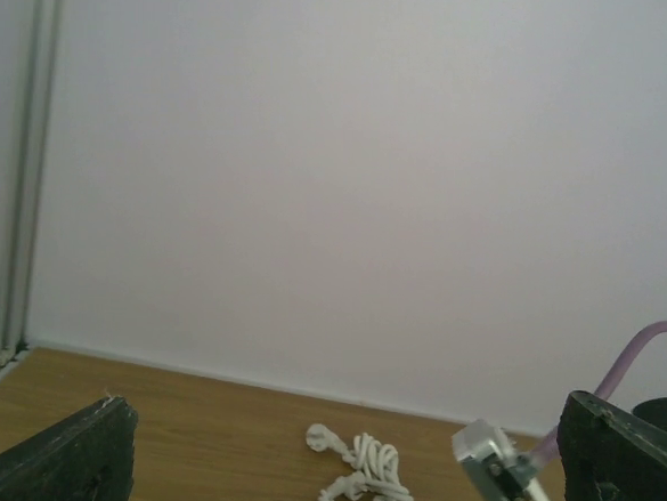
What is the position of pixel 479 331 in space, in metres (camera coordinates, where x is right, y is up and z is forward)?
(0.243, -0.135, 0.735)

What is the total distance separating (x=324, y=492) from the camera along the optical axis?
509mm

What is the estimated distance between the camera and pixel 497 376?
76.5cm

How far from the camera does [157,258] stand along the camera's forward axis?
64.4 cm

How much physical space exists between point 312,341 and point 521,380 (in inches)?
14.96

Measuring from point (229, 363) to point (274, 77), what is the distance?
430mm

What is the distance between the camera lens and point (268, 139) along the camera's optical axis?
609 mm

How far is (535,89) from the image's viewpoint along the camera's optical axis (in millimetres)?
624

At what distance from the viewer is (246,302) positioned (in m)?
0.678

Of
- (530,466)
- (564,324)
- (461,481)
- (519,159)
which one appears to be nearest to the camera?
(530,466)

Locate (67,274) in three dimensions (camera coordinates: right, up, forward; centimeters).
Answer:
(-37.8, -3.4, 63.8)

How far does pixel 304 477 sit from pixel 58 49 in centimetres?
60.3

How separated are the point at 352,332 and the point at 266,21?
0.457 metres

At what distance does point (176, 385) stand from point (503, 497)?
1.722 feet

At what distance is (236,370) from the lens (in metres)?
0.711

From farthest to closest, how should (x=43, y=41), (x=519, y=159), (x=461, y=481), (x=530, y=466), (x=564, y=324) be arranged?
(x=564, y=324) → (x=519, y=159) → (x=461, y=481) → (x=43, y=41) → (x=530, y=466)

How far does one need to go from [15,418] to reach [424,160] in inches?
23.63

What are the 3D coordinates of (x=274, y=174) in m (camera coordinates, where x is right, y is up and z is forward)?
(-0.082, 0.105, 0.624)

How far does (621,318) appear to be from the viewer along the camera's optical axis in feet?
2.483

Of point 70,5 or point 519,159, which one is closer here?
point 70,5

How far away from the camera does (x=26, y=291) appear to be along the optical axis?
25.01 inches

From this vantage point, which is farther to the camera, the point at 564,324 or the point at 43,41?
the point at 564,324

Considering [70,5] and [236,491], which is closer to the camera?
[236,491]
